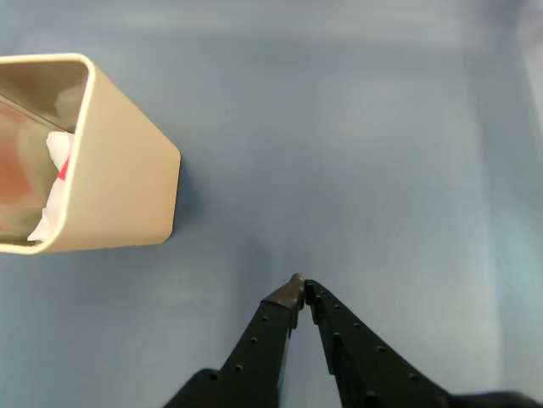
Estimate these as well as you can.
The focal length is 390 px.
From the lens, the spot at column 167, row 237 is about 206 mm away.
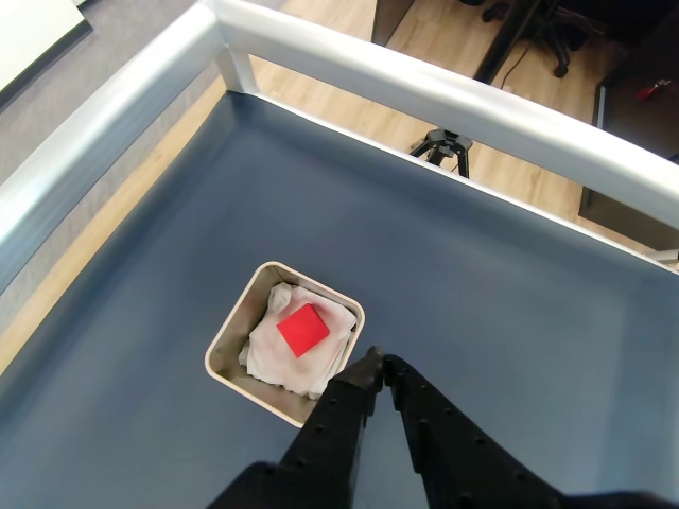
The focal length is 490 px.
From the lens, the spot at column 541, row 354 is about 301 mm away.
